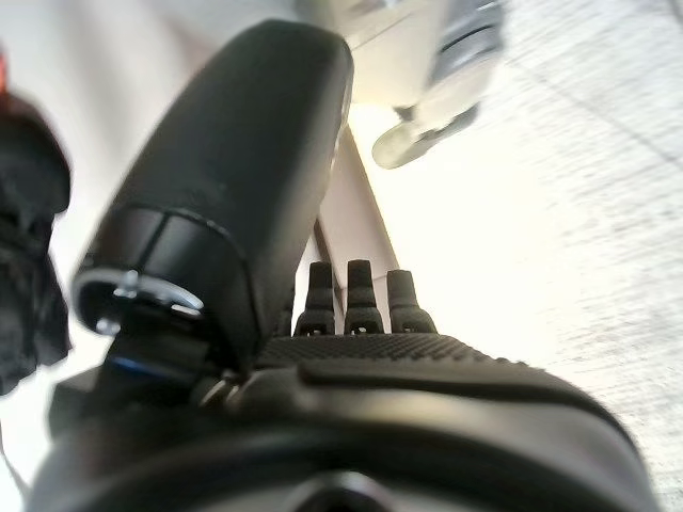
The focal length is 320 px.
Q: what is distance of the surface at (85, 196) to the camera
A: 35.7 centimeters
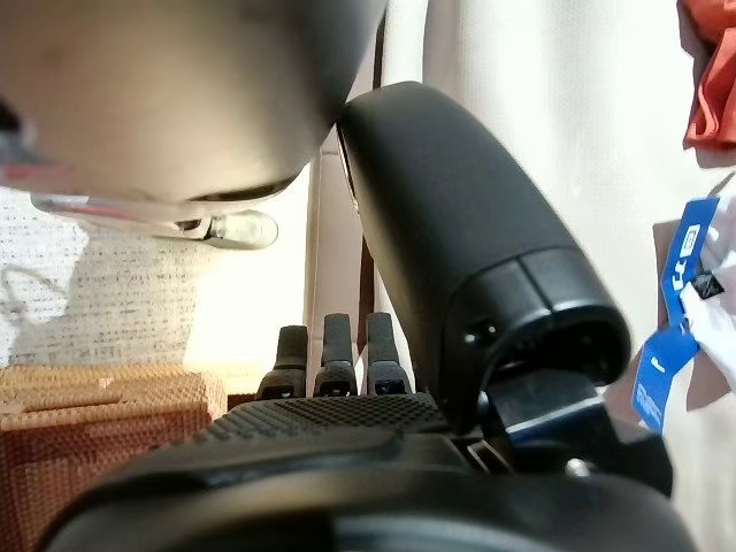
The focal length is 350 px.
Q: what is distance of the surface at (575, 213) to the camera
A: 28.9 centimeters
